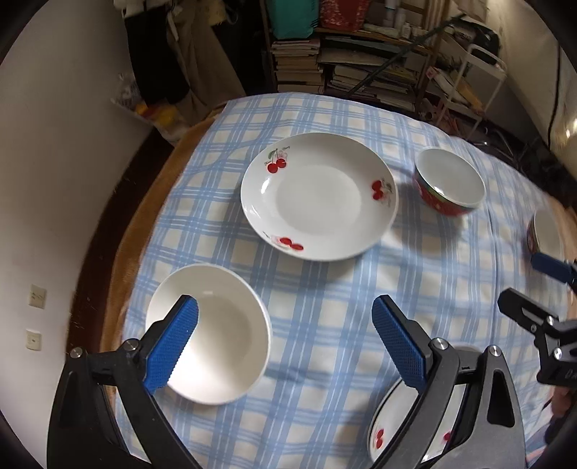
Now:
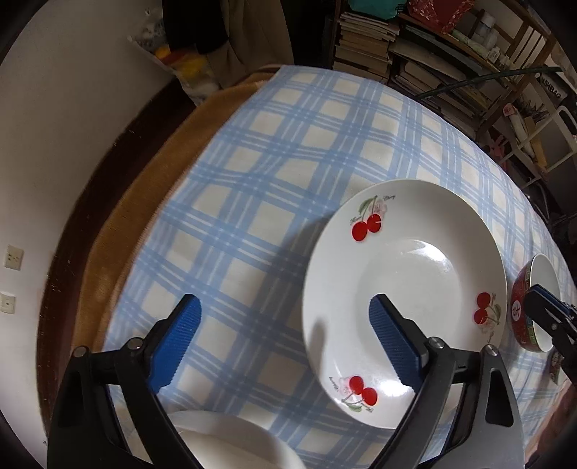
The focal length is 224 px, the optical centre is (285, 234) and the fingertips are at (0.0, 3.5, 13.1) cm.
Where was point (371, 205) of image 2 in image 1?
[276, 154]
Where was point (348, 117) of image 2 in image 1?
[267, 119]
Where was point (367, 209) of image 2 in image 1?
[274, 156]
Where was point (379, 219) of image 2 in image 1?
[284, 160]
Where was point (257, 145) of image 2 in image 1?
[218, 149]
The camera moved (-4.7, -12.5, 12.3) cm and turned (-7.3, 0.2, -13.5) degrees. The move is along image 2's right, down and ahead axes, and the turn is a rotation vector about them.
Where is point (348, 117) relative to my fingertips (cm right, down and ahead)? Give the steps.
Same point in image 1: (267, 119)
Lens distortion: too large to triangulate
Depth by eye ≈ 20.5 cm
Right of the camera ≈ 6.6 cm
Down from the camera ≈ -12.4 cm
Offset = (right, down, depth) − fingertips = (6.6, -12.4, 20.5) − (0.0, 3.5, 13.1) = (6.6, -15.9, 7.4) cm
Would the fingertips close on that exact spot? no
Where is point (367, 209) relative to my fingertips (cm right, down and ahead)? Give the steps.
Same point in image 1: (274, 156)
Lens distortion: small
With the camera's turn undone = (274, 156) rotated by (7.3, -0.2, 13.5) degrees = (296, 122)
Parallax in y = 122 − 209 = -87 px
Pixels from centre = 122 − 234 = -112 px
Depth = (focal length × move down − pixels from centre × move ahead) ÷ parallax = (224 × (-12.5) − (-112) × 12.3) ÷ (-87) = (-2800 − (-1377.6)) ÷ (-87) = -1422.4 ÷ (-87) = 16.3 cm
Right of the camera ≈ 6.3 cm
Down from the camera ≈ -1.9 cm
Offset = (right, down, depth) − fingertips = (6.3, -1.9, 16.3) − (0.0, 3.5, 13.1) = (6.3, -5.4, 3.2) cm
Would the fingertips close on that exact spot? no
